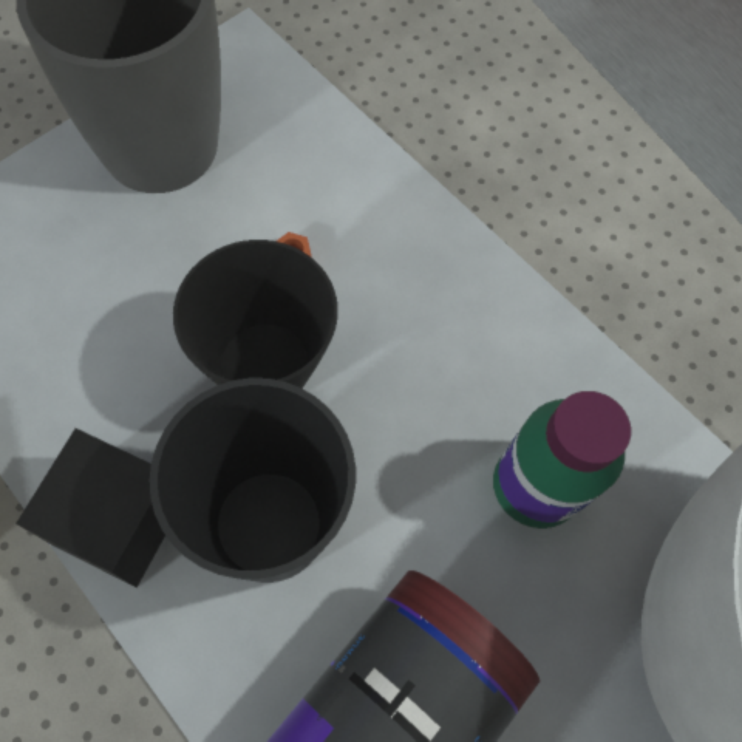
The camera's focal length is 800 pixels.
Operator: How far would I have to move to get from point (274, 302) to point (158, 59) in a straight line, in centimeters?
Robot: 12.6 cm
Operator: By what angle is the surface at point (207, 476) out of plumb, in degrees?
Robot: 7 deg
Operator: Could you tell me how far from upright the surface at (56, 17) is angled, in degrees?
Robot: 3 deg
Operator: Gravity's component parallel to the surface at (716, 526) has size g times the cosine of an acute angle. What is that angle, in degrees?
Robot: 1 deg
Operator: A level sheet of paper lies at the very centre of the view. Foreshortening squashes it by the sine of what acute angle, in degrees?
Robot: 67 deg
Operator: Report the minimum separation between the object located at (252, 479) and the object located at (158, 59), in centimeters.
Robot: 15.3 cm
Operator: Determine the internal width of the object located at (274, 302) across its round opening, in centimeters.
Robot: 7.1 cm
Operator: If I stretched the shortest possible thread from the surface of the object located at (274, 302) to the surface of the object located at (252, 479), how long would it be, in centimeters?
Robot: 1.0 cm
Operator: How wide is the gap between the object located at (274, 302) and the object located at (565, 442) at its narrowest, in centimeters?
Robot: 9.1 cm
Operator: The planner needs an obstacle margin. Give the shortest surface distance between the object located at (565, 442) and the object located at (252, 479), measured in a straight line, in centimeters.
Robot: 7.6 cm
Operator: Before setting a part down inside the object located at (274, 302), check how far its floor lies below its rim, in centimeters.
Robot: 6.0 cm
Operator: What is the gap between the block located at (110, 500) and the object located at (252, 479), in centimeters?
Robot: 1.0 cm
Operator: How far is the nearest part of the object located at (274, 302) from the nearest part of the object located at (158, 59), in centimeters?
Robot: 7.8 cm
